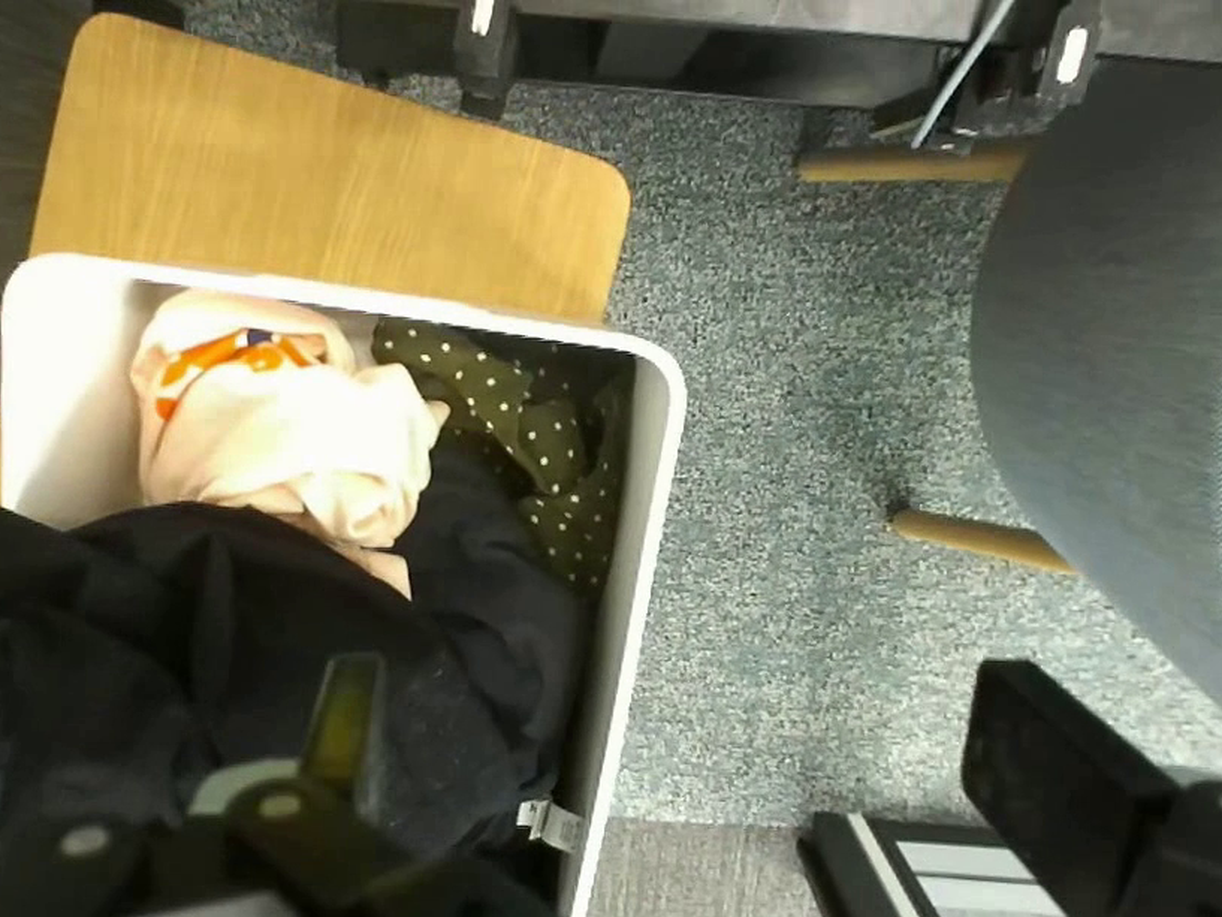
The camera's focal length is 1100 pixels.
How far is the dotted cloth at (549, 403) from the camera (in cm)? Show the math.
True span ≈ 7.7 cm
Edges: (485, 458), (598, 363)
Span in the image = sqrt((598 - 485)^2 + (458 - 363)^2) = 148 px
Depth = focal length * true span / span in the image = 1100 * 7.7 / 148 = 57.2 cm
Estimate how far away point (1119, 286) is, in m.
0.598
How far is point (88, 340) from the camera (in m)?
0.558
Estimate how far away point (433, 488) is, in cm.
57.2
